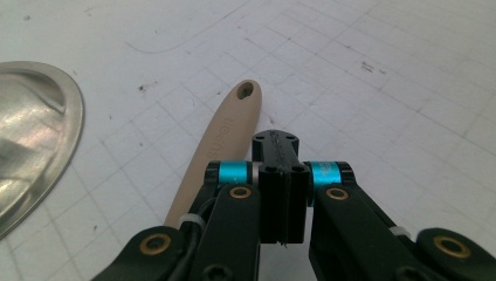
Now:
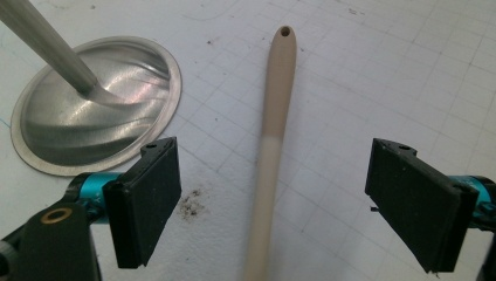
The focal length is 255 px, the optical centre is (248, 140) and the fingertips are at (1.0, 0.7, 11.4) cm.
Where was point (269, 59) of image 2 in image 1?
[208, 130]
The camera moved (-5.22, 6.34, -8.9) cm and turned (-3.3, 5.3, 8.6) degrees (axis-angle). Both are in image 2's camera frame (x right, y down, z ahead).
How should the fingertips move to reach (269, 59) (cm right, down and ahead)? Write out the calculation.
Match in image 1: (208, 130)
Lens distortion: small
Without the rotation = (208, 130) rotated by (3.3, -5.3, -8.6) degrees = (181, 123)
Parallax in x = 181 − 269 = -88 px
Pixels from centre = 181 − 248 = -67 px
Depth = (focal length × move right − pixels from centre × move ahead) ÷ parallax = (255 × (-5.22) − (-67) × (-8.9)) ÷ (-88) = (-1331.1 − 596.3) ÷ (-88) = -1927.4 ÷ (-88) = 21.9 cm
Right of the camera = (x − centre x) × depth ÷ focal length = (269 − 248) × 21.9 ÷ 255 = 1.8 cm
Down from the camera = (y − centre y) × depth ÷ focal length = (59 − 140) × 21.9 ÷ 255 = -7.0 cm
From the fingertips = (right, down, depth) − fingertips = (1.8, -7.0, 21.9) − (1.0, 0.7, 11.4) = (0.8, -7.7, 10.5) cm
Would closing now pinch that exact spot? no
